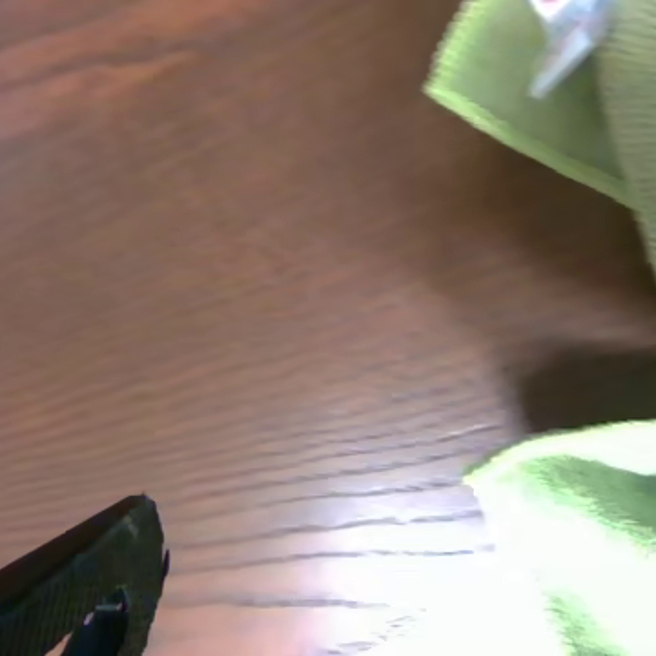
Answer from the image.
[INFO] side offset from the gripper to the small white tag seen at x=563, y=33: right: 34mm
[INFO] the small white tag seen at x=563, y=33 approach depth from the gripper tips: 74mm
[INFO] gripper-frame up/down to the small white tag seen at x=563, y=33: up: 76mm
